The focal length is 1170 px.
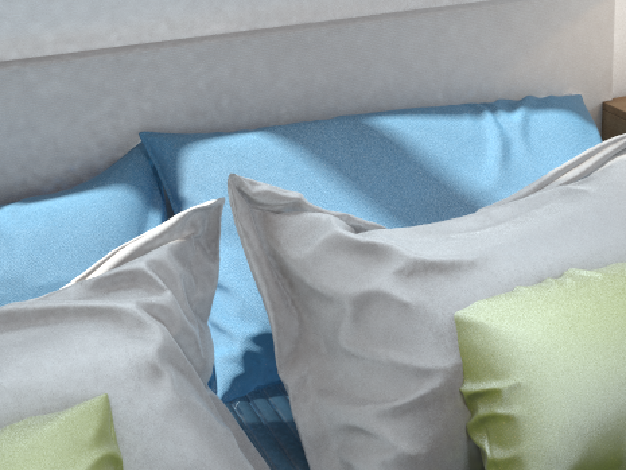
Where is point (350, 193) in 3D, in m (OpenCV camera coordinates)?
(0.06, -0.07, 1.92)

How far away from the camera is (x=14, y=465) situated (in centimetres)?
134

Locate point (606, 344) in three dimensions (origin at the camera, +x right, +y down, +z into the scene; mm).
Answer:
(375, 136, 1546)

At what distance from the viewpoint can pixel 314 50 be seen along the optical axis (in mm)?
2053

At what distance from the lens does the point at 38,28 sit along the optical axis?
6.20ft

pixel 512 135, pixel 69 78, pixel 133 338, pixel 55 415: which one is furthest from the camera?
pixel 512 135

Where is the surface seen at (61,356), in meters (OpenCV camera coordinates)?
(-0.30, 0.14, 1.50)

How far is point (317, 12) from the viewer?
2070mm

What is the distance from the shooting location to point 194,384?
1594 millimetres

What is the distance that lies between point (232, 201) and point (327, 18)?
1.86 ft

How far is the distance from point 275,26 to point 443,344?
2.37 feet

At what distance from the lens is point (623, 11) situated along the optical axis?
7.66 ft

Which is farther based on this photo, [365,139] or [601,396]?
[365,139]

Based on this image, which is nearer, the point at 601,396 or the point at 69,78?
the point at 601,396

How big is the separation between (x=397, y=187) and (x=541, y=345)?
19.2 inches

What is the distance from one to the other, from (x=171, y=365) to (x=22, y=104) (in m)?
0.57

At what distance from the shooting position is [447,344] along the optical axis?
1588 mm

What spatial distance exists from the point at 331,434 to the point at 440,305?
22 cm

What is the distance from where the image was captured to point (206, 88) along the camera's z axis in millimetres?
2002

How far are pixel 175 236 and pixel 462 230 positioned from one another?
0.42 meters

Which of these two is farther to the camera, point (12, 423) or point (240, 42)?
point (240, 42)

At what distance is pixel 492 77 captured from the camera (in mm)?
2220

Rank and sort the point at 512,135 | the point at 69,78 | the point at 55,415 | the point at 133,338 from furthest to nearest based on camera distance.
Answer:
the point at 512,135
the point at 69,78
the point at 133,338
the point at 55,415
